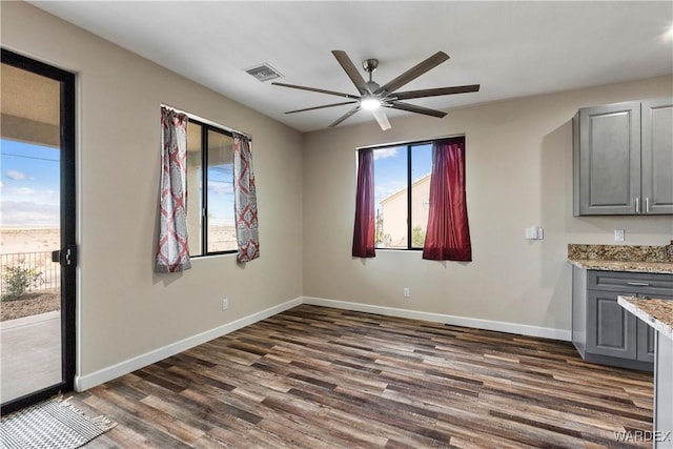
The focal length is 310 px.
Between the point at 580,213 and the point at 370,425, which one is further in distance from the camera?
the point at 580,213

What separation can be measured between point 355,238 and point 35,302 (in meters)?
3.47

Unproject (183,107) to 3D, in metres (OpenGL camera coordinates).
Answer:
(-1.58, 1.20, -3.23)

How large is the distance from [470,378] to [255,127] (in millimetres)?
3728

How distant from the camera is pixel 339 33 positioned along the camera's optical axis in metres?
2.47

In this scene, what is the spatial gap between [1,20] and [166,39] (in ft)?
3.17

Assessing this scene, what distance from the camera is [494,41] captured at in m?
2.58

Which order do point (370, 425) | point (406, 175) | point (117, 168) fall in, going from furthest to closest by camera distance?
point (406, 175) → point (117, 168) → point (370, 425)

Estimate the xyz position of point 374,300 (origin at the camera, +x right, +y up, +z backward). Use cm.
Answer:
(56, -111, -460)

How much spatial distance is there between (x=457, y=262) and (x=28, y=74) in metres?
4.48

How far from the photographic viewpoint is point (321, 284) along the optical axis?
503 centimetres

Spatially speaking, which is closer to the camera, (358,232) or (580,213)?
(580,213)

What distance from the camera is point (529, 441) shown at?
1871mm

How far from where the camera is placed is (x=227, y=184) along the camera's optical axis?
386 cm

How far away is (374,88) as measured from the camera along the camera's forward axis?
8.94 feet

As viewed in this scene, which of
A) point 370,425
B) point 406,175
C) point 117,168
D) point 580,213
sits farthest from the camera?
point 406,175

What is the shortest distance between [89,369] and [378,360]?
7.92 feet

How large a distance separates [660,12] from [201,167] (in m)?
4.11

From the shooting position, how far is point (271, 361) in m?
2.98

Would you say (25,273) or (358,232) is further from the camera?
(358,232)

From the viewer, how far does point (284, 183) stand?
4.75 m

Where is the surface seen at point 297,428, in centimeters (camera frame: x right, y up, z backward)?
(-25, -130, -200)

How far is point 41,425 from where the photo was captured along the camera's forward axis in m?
2.02
